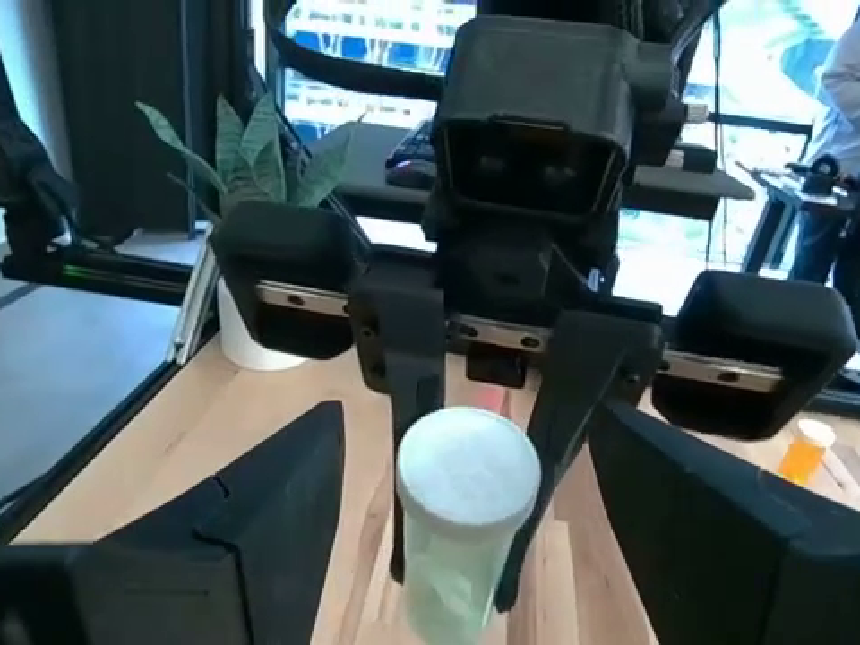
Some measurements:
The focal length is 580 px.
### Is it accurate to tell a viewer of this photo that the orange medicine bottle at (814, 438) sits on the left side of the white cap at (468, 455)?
no

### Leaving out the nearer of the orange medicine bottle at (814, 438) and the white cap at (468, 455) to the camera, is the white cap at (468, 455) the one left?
no

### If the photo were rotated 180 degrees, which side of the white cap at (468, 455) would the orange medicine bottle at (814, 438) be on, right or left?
left

